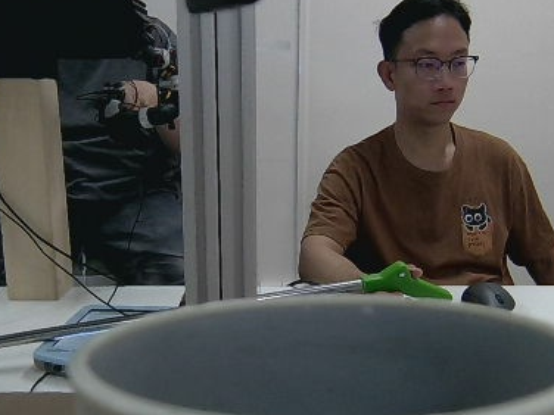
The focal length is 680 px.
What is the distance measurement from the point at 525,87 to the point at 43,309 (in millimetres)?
1937

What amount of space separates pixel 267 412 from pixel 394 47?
1.389 meters

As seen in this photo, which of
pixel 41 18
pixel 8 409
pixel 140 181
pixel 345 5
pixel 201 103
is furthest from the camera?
pixel 345 5

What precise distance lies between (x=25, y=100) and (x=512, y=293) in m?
0.940

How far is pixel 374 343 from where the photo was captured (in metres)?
0.146

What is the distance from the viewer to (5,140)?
3.907 ft

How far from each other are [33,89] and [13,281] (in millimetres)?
349

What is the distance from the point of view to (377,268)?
1491 mm

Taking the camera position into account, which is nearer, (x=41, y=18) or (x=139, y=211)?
(x=41, y=18)

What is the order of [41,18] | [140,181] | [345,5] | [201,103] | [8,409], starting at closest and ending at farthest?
[201,103] < [8,409] < [41,18] < [140,181] < [345,5]

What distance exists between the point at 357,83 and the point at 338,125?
6.37 inches

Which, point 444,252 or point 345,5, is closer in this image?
point 444,252

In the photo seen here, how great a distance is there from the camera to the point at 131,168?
1632 mm

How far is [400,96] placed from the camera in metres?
1.471

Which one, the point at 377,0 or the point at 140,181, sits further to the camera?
the point at 377,0

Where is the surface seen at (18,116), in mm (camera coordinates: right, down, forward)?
(-446, -156, 1185)

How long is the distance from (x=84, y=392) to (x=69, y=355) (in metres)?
0.866

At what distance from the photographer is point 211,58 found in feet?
1.796

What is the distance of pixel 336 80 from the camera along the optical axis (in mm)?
2453

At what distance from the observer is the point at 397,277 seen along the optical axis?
1.038 metres

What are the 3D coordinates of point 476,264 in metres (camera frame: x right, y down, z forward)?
(0.438, 0.125, 1.497)

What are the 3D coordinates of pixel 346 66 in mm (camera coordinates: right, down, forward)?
(246, -493, 2449)

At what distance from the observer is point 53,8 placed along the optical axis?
3.780 feet
